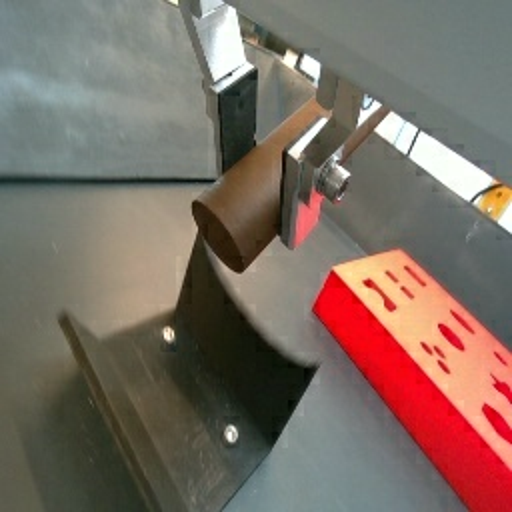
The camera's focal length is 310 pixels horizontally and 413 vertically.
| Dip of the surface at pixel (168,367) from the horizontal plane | 1 deg |
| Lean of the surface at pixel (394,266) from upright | 90 deg |
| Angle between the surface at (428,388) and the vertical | 1 deg |
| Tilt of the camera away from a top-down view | 62 deg |
